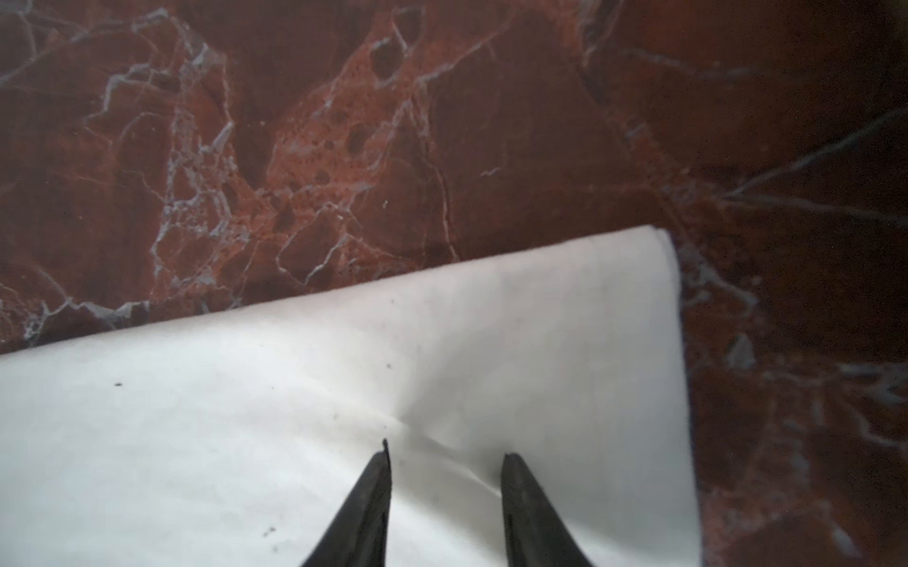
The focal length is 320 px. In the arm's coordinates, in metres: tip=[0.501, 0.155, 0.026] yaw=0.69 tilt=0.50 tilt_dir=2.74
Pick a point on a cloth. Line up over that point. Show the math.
Cloth: pixel (190, 438)
Where the gripper would land: (447, 446)
Error right in the picture ≈ -0.100 m
Error up in the picture ≈ -0.005 m, ignoring height (the point only appears above the landing spot because of the viewpoint)
Picture right, in the arm's axes = (cos(yaw), sin(yaw)) = (cos(0.69), sin(0.69)) = (0.771, 0.637)
Picture up, in the arm's axes = (-sin(yaw), cos(yaw)) = (-0.637, 0.771)
Move = error right × picture right + error up × picture up = -0.100 × (0.771, 0.637) + (-0.005) × (-0.637, 0.771) = (-0.074, -0.068) m
Target = tip + move = (0.501, 0.155) + (-0.074, -0.068) = (0.427, 0.087) m
Distance to move = √((-0.074)² + (-0.068)²) = 0.100 m
Lined up to begin with (within 0.02 m)? 0.100 ≥ 0.02, so no
